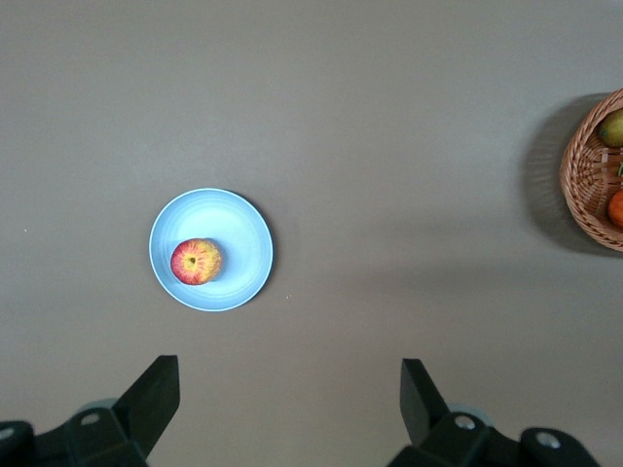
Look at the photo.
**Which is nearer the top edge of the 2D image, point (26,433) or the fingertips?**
the fingertips

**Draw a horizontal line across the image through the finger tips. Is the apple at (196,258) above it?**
yes

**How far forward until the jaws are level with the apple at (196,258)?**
40.2 centimetres

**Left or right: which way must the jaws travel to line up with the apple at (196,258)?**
left

